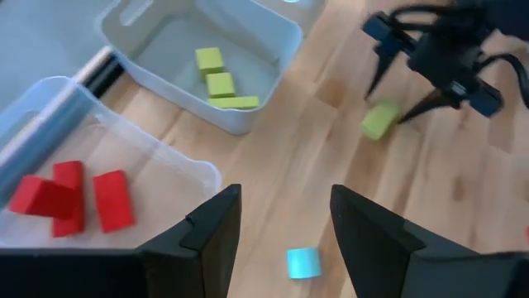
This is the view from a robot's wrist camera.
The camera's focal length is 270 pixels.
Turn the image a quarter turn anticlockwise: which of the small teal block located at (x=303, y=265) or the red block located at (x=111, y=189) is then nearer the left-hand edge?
the red block

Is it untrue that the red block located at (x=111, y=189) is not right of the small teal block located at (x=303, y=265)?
no

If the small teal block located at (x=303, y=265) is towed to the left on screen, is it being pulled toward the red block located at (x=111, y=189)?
yes

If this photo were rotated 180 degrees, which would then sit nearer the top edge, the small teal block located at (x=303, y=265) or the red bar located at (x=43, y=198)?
the small teal block

